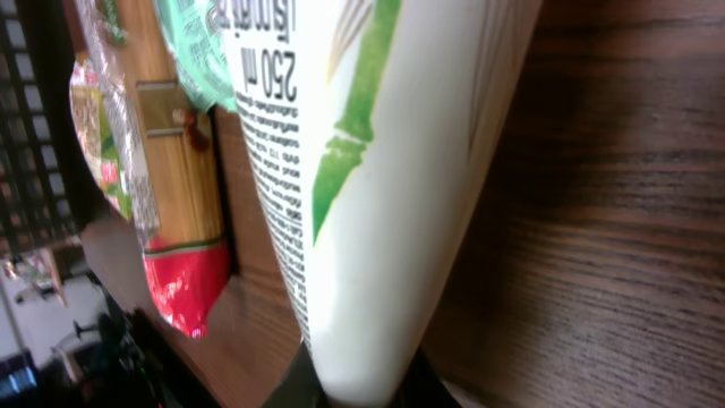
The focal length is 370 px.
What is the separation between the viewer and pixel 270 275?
0.777 feet

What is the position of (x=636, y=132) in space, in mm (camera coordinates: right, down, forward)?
(69, -18, 91)

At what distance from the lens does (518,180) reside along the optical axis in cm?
11.4

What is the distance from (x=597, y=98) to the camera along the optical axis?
95 mm

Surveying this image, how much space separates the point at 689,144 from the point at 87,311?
14.905 ft

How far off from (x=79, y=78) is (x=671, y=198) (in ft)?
1.170

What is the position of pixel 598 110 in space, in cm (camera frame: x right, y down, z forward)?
(6.3, -2.4, 9.6)

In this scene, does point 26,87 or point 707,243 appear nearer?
point 707,243

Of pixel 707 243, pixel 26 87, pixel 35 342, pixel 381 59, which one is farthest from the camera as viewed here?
pixel 35 342

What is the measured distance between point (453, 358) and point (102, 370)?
44.9 centimetres

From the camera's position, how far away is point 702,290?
0.294 ft

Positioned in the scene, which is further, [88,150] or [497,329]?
[88,150]

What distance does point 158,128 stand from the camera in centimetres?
22.2

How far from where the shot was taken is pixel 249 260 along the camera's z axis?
253mm

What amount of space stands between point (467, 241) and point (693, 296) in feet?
0.201

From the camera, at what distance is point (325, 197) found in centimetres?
4.7

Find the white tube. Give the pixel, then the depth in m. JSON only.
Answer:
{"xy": [374, 170], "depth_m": 0.045}

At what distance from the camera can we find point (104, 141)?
0.286 m
